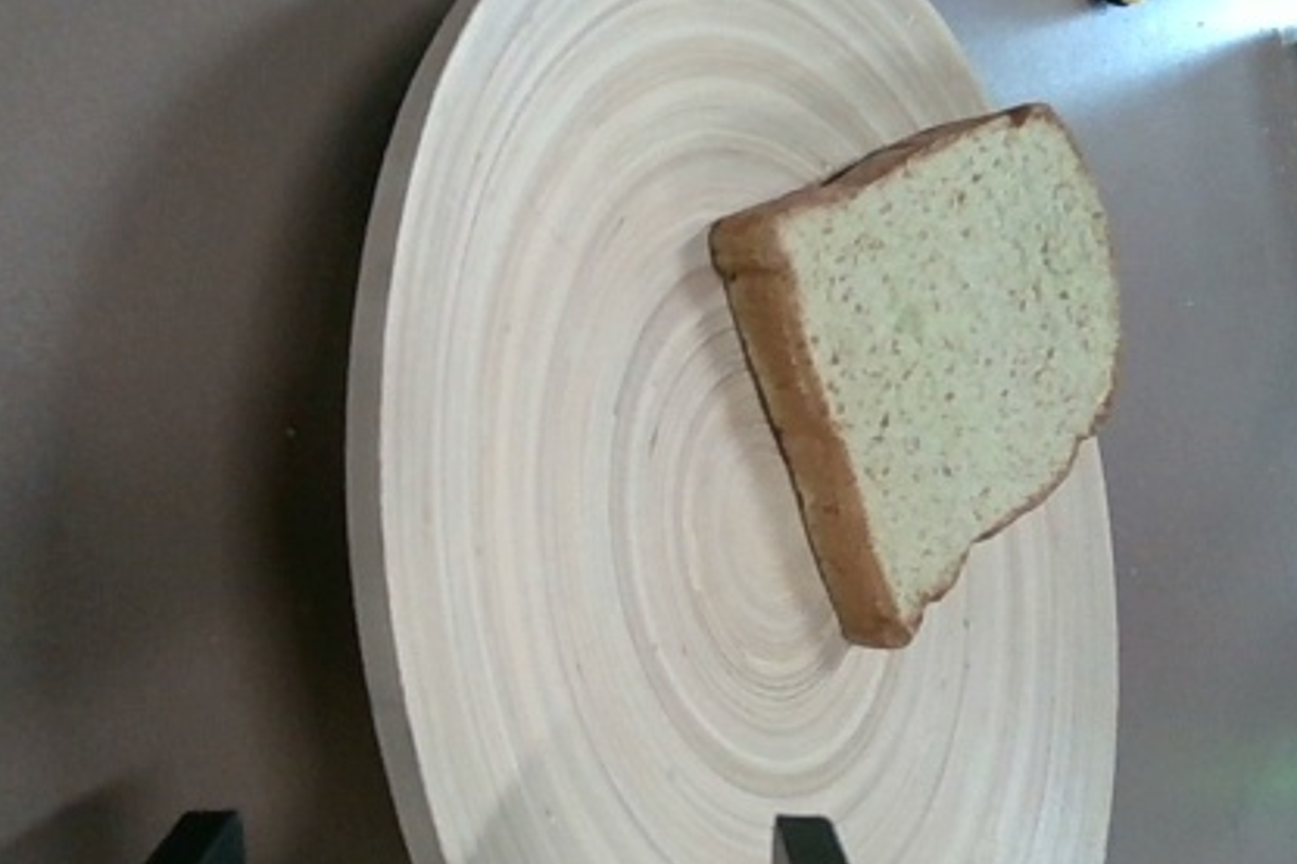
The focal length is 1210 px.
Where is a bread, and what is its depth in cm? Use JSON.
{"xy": [921, 297], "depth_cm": 31.6}
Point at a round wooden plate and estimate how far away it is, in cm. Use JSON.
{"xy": [615, 681], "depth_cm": 24.5}
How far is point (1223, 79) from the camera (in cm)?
80.4
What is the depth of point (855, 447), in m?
0.298
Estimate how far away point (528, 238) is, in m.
0.227
